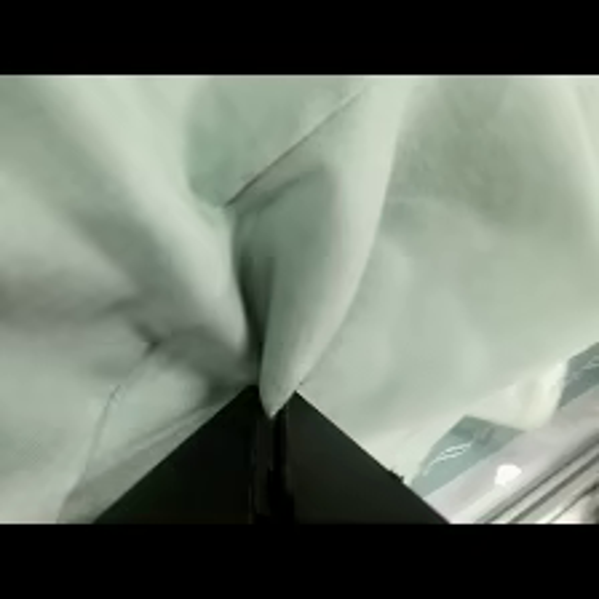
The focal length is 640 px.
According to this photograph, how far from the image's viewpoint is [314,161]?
0.129 metres

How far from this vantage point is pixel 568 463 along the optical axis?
0.346 m

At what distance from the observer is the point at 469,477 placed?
29.0 cm

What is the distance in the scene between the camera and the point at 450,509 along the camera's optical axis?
29.4 cm

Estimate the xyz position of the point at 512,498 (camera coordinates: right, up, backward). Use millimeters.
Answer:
(119, -97, -328)

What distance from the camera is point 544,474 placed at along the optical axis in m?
0.337

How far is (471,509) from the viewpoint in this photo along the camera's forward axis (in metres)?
0.307

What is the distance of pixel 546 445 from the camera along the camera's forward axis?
0.322 m

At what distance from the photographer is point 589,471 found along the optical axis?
0.360 metres

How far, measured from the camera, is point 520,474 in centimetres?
32.0

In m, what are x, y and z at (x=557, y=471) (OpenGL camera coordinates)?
(0.149, -0.087, -0.343)
